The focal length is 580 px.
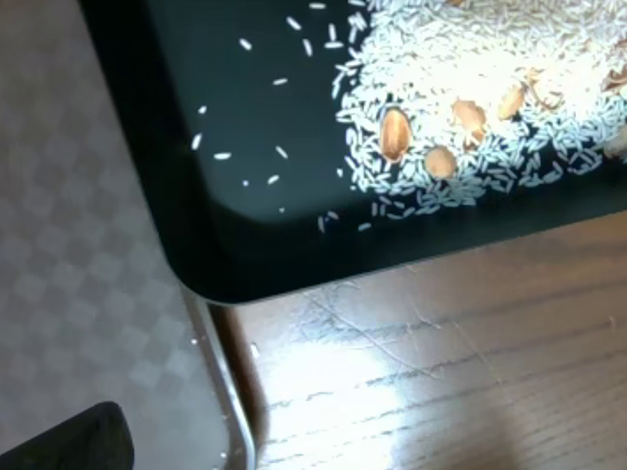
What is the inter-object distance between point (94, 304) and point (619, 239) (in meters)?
0.239

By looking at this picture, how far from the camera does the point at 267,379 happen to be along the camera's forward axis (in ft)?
0.900

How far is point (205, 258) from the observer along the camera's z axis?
24.5 centimetres

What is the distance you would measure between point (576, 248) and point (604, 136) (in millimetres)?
51

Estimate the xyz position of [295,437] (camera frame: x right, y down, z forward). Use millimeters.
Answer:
(-7, 97, 279)

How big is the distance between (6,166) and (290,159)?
121 mm

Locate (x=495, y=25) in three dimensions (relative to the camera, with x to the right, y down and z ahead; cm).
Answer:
(7.5, -8.6, 22.7)

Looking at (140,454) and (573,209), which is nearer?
(573,209)

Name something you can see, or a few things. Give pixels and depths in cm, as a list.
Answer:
- black tray [175, 85]: 24.9 cm

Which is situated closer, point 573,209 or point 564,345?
point 573,209

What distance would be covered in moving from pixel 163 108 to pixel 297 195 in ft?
0.210

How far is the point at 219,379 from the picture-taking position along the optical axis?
0.898ft

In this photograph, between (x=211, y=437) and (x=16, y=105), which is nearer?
(x=16, y=105)

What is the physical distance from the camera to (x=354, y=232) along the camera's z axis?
0.827ft

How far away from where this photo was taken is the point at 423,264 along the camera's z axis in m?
0.256

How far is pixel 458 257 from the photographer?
0.253 meters

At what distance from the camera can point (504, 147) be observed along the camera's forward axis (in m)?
0.237

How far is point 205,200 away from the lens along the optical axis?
256 mm
